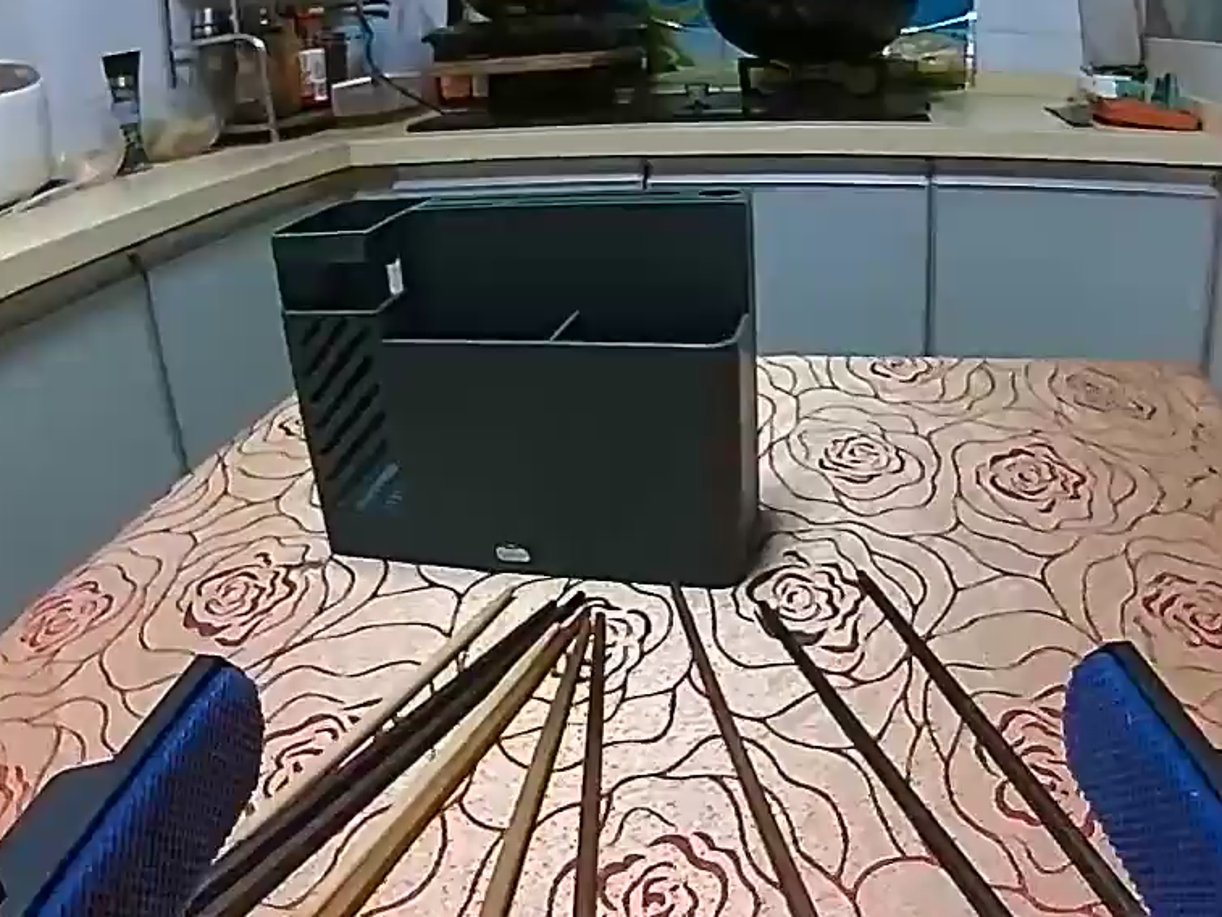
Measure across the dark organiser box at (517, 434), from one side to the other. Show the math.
True size ≈ 16.7 cm
Edge pixels: (512, 200), (520, 569)
Apparent size = sqrt((520 - 512)^2 + (569 - 200)^2) = 369 px
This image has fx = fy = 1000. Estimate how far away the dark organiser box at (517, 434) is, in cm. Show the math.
Distance from the camera = focal length * true size / apparent size = 1000 * 16.7 / 369 = 45.3 cm
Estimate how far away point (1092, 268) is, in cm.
116.7
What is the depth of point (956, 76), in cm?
162.4
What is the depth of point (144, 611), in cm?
42.0
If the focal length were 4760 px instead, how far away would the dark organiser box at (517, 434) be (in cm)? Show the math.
Distance from the camera = focal length * true size / apparent size = 4760 * 16.7 / 369 = 215.4 cm
